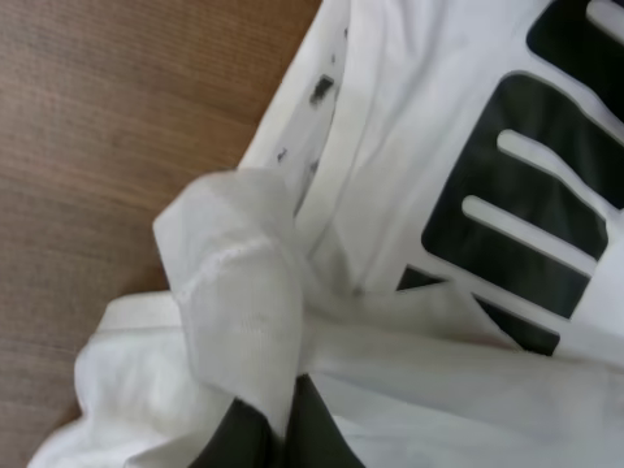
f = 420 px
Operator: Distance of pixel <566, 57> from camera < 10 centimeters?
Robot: No
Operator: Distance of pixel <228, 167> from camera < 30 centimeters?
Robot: Yes
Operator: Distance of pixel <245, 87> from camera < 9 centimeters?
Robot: No
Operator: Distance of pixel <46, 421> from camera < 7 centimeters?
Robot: No
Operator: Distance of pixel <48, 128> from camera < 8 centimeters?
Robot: No
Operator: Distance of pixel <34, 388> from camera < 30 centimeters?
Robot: Yes
